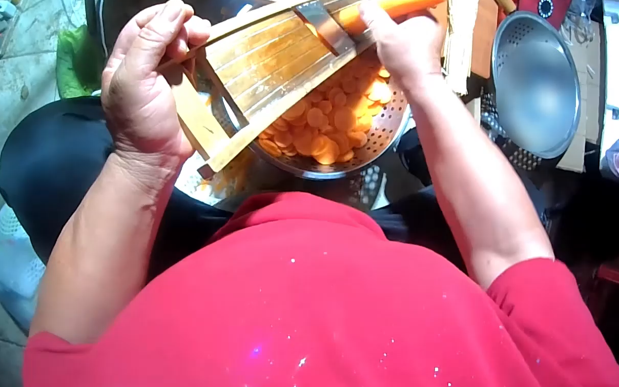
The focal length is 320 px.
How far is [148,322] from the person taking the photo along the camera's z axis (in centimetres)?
17.9

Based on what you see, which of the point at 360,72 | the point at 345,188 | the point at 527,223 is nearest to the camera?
the point at 527,223

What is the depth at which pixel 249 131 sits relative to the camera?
0.24m

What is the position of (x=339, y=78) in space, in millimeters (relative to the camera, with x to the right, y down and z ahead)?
(50, -200, 521)

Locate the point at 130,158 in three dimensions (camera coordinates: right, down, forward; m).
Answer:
(-0.122, -0.023, 0.188)

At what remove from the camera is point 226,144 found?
8.84 inches

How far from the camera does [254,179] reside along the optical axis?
717 mm

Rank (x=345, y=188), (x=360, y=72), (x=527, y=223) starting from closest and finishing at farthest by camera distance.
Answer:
(x=527, y=223) → (x=360, y=72) → (x=345, y=188)

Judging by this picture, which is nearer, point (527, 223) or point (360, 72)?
point (527, 223)

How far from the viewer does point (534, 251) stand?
0.751ft

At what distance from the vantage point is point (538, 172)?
0.76 metres

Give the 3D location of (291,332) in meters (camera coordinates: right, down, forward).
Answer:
(-0.011, 0.076, 0.162)

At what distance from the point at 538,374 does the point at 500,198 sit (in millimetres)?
175

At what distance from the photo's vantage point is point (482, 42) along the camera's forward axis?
0.53 metres

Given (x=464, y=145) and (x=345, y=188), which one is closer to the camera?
(x=464, y=145)

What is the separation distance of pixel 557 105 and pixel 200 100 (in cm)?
87.3

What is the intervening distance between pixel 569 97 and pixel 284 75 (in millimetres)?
810

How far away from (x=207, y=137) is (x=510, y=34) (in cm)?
80.6

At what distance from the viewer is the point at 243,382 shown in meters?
0.14

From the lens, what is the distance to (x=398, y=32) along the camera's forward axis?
11.56 inches

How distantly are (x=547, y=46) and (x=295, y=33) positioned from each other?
2.486 ft

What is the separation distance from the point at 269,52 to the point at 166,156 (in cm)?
13.5
